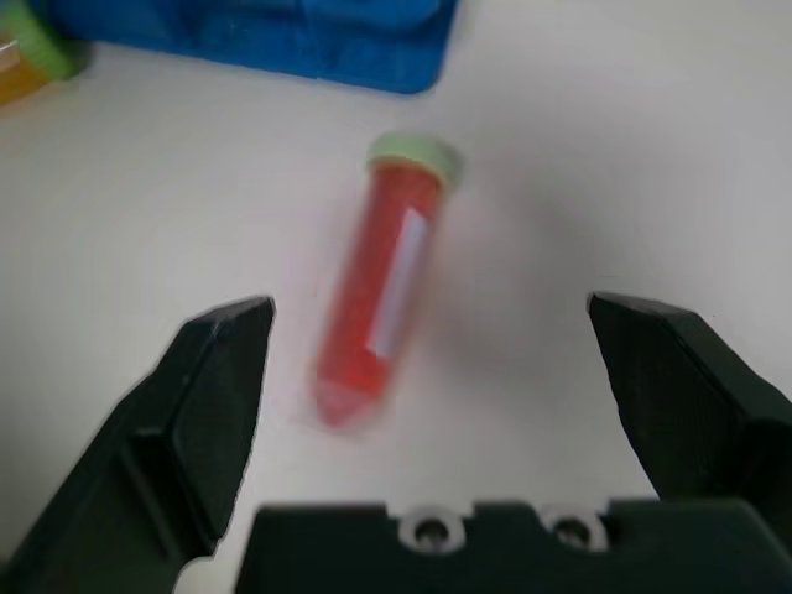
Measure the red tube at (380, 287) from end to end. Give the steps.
Real size ≈ 11.6 cm
Opposite edges: (344, 427), (421, 135)
Size in pixels = sqrt((421 - 344)^2 + (427 - 135)^2) = 302 px
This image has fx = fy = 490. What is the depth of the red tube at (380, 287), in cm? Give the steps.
Depth = focal length * real size / size in pixels = 490 * 11.6 / 302 = 18.8 cm
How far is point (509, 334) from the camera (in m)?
0.194
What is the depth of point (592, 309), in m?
0.105
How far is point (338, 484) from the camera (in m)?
0.180
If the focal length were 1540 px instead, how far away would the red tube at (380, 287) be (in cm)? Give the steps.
Depth = focal length * real size / size in pixels = 1540 * 11.6 / 302 = 59.2 cm
